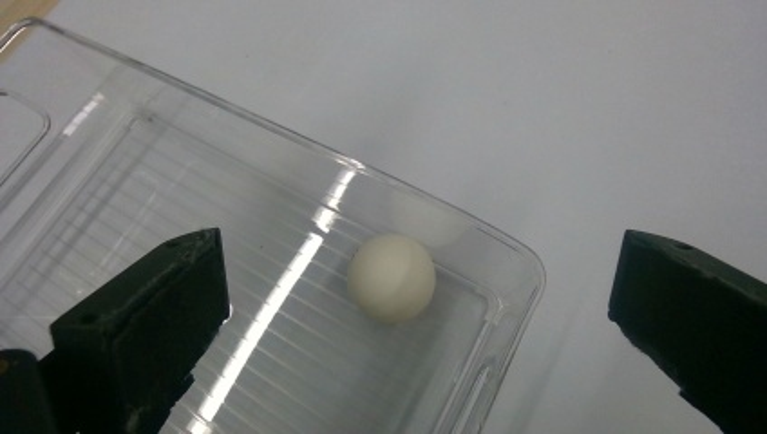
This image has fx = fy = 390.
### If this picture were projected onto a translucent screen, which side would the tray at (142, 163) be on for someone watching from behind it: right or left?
right

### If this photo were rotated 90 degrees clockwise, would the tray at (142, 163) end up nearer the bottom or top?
top

